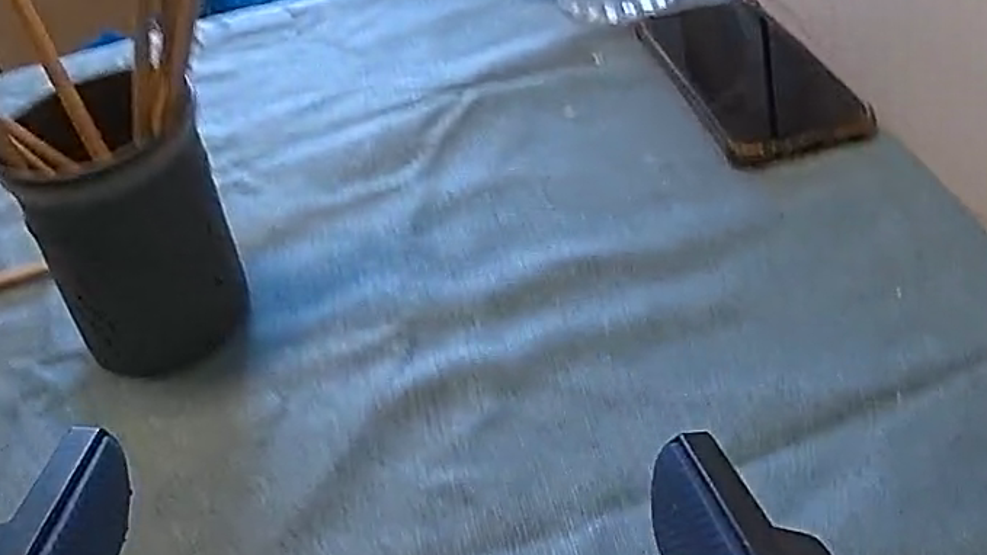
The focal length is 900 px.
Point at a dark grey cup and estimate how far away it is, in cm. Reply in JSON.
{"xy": [133, 234], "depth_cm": 31.1}
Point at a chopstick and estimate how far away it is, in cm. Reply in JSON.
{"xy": [21, 275], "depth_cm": 42.3}
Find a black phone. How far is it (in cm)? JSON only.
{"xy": [755, 84], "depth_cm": 42.8}
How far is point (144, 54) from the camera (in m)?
0.317
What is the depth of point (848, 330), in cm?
29.1
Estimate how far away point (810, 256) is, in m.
0.328
